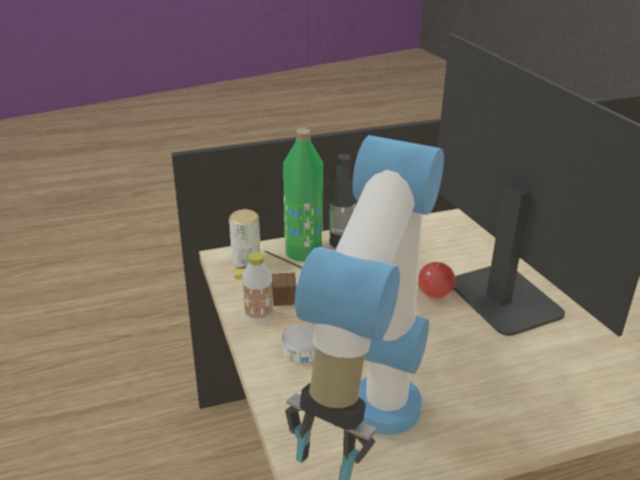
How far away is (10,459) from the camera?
221.8 centimetres

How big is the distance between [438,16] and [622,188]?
4.416 meters

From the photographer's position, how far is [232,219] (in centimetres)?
163.3

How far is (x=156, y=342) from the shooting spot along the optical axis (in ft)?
8.797

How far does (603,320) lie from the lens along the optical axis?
4.339 feet

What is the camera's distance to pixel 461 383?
1.372m

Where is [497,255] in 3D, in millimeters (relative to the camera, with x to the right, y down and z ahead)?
(372, 32, 1532)

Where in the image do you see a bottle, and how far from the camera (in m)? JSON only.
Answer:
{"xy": [341, 200], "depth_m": 1.687}

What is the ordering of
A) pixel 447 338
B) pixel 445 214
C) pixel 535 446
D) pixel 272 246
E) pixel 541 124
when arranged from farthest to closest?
1. pixel 445 214
2. pixel 272 246
3. pixel 447 338
4. pixel 541 124
5. pixel 535 446

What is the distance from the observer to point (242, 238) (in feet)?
5.378

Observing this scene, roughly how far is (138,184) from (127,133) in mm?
653

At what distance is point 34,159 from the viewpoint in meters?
3.942

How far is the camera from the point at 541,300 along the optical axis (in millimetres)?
1577

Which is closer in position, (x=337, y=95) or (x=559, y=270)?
(x=559, y=270)

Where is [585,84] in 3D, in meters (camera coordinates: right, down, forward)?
(1.555, -0.911, 4.284)

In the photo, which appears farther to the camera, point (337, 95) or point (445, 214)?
point (337, 95)

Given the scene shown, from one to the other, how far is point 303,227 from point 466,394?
0.539 m

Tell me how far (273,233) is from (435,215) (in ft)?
1.631
